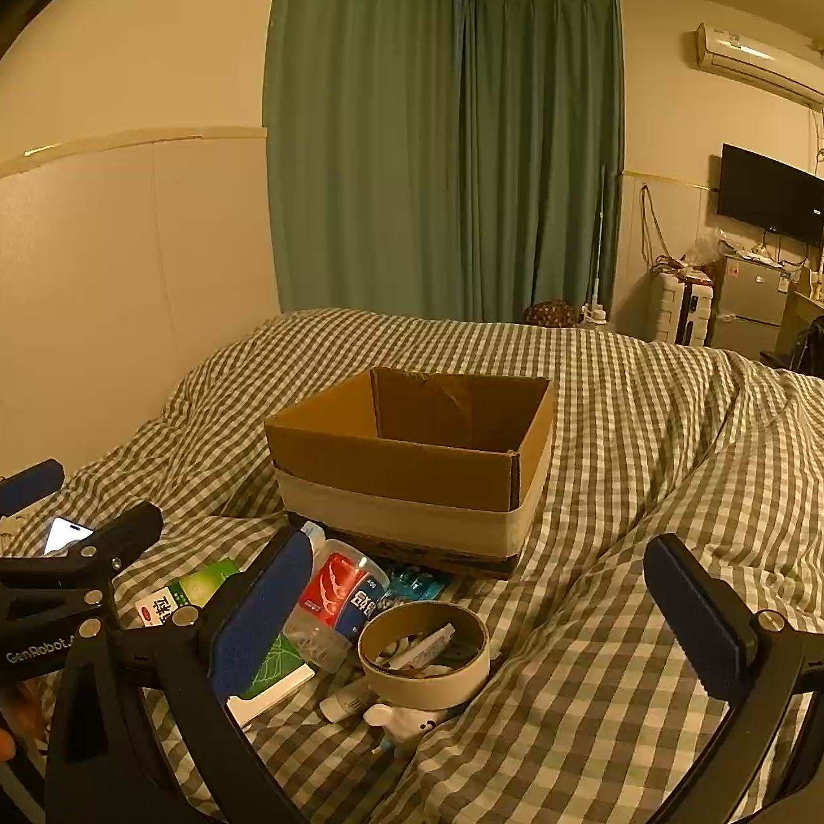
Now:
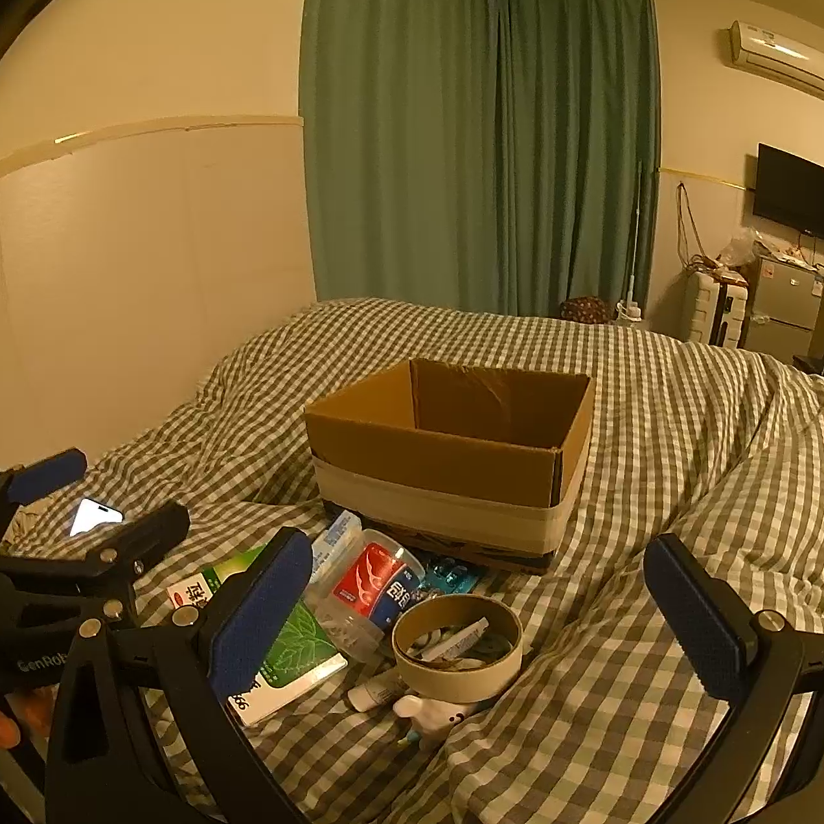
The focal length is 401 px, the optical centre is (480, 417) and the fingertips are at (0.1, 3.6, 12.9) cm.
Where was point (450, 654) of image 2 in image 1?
[417, 661]
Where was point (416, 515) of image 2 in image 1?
[378, 523]
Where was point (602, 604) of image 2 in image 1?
[567, 606]
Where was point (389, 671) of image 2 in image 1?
[359, 680]
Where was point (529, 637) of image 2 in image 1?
[498, 641]
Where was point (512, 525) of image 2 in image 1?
[473, 530]
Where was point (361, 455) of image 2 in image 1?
[323, 465]
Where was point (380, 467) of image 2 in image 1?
[342, 477]
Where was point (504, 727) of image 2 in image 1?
[474, 733]
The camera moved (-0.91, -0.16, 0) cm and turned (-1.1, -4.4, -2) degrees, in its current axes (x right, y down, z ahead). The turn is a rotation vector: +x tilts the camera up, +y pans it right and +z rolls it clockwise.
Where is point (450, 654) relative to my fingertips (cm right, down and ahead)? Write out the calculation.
In image 1: (417, 661)
Lens distortion: too large to triangulate
Depth by eye: about 22.9 cm
Right of the camera: about -2.0 cm
Down from the camera: about 15.5 cm
Offset = (right, down, depth) - fingertips = (-2.0, 15.5, 22.9) - (0.1, 3.6, 12.9) = (-2.1, 11.9, 10.0) cm
Between the fingers? no
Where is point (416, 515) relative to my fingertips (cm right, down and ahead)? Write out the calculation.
In image 1: (378, 523)
Lens distortion: small
Corrected for the turn = (378, 523) rotated by (1.1, 4.4, 2) degrees = (407, 510)
Parallax in x = 407 - 416 = -9 px, too small to triangulate
Depth by eye: about 29.9 cm
Right of the camera: about -4.9 cm
Down from the camera: about 7.5 cm
Offset = (right, down, depth) - fingertips = (-4.9, 7.5, 29.9) - (0.1, 3.6, 12.9) = (-5.0, 3.9, 17.0) cm
Between the fingers? no
